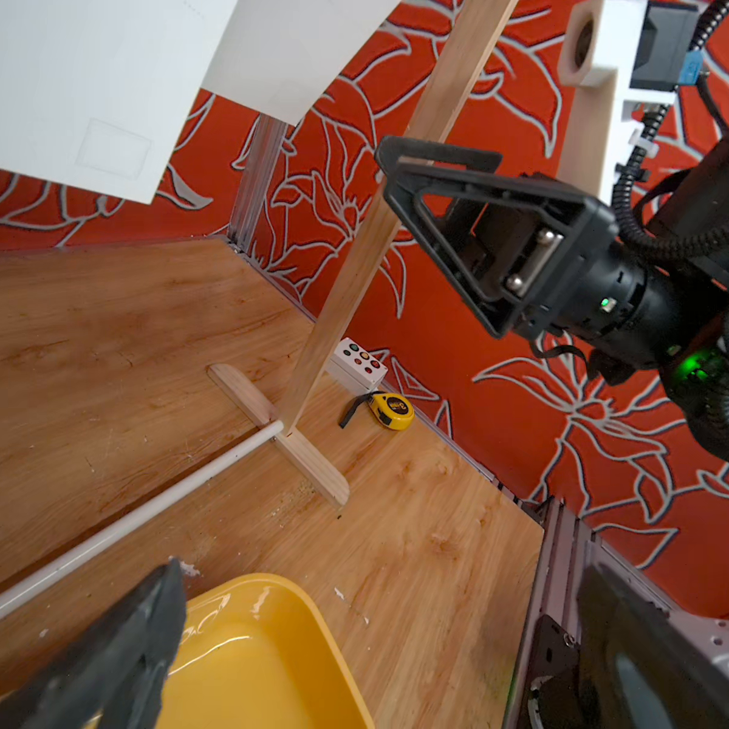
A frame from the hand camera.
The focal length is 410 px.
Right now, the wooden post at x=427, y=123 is 285 mm from the gripper tips.
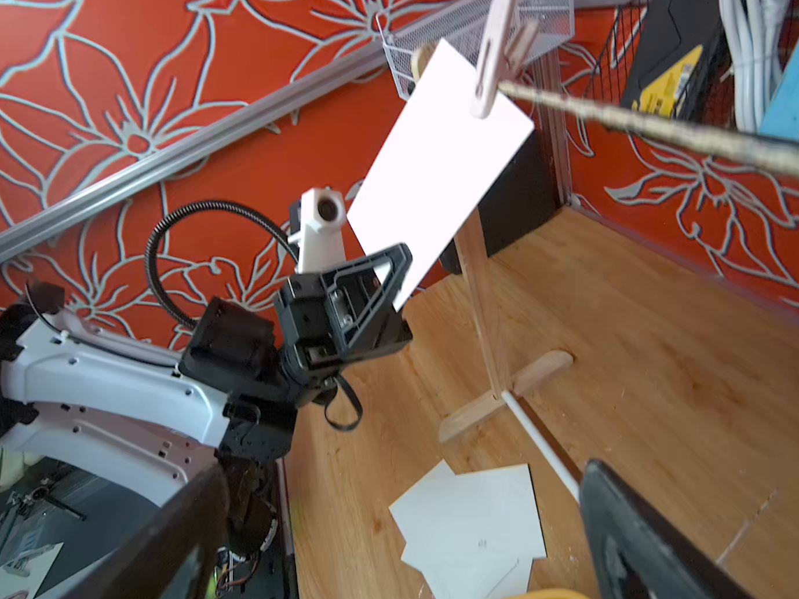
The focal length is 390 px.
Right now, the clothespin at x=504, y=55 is 201 mm from the gripper tips.
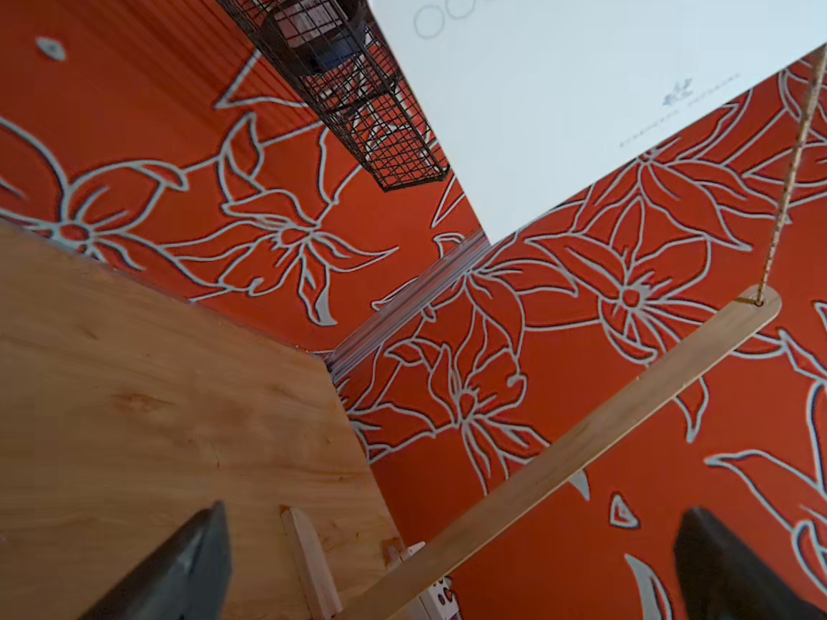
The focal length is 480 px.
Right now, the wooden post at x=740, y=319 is 364 mm from the gripper tips.
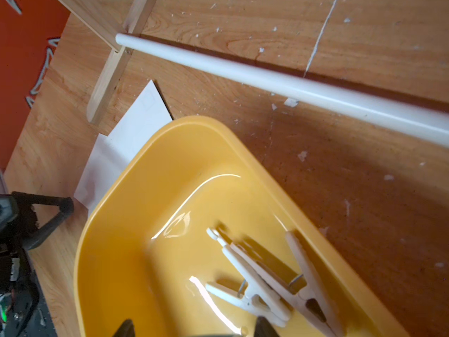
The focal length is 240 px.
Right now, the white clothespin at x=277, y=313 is 71 mm from the gripper tips.
